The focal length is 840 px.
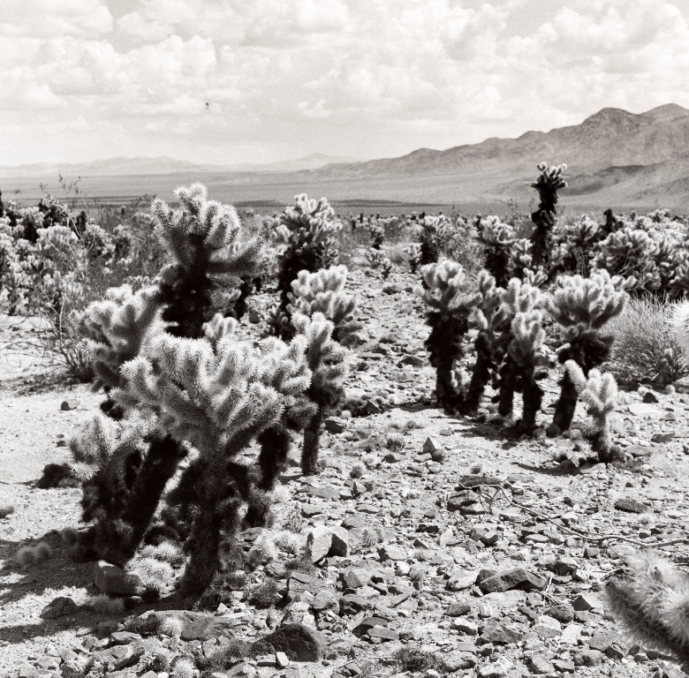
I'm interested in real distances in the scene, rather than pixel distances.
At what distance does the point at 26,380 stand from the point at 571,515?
649 centimetres

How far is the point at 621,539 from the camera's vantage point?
5129 mm

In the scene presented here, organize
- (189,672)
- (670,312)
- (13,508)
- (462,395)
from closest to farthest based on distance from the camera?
(189,672) → (13,508) → (462,395) → (670,312)

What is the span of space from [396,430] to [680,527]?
2723mm

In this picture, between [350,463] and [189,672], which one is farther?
[350,463]

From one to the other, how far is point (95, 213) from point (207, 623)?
28.4 metres

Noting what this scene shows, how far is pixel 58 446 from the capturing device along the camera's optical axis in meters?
6.93

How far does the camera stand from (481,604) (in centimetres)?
434

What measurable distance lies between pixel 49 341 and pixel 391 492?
570cm

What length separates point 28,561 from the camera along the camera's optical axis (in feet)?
15.7

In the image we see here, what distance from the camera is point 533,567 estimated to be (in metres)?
4.77

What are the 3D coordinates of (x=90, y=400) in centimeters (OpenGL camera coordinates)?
(-255, -62, -849)

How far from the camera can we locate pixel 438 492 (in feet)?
19.6

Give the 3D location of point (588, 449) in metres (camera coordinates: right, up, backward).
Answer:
(2.05, -0.93, -7.09)

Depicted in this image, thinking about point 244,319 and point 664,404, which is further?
point 244,319

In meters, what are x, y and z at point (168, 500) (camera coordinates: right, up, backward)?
(-0.91, -0.83, -4.34)

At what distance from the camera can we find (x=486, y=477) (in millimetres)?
6133

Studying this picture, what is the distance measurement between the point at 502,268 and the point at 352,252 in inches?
308

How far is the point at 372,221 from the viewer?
98.5 ft

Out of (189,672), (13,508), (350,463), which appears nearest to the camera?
(189,672)

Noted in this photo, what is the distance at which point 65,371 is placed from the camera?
9.74 m

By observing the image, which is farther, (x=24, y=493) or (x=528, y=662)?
(x=24, y=493)

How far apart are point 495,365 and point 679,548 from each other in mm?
3279
